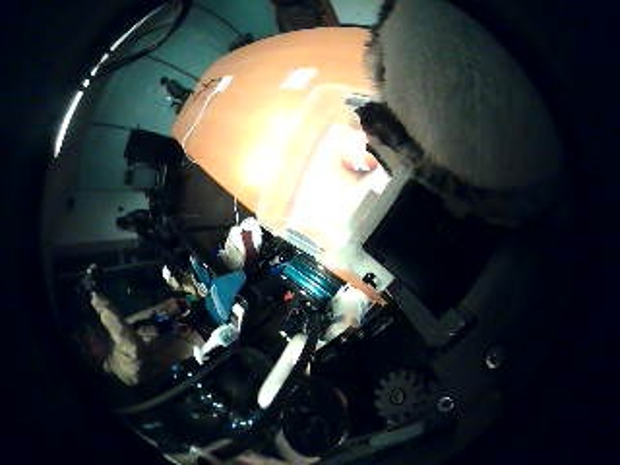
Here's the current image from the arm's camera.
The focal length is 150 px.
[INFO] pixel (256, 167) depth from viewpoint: 618 mm
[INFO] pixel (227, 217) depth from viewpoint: 1840 mm
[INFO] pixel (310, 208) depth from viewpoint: 519 mm
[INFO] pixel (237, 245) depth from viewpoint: 1198 mm
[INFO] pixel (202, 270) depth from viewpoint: 608 mm
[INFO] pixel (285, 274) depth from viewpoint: 617 mm
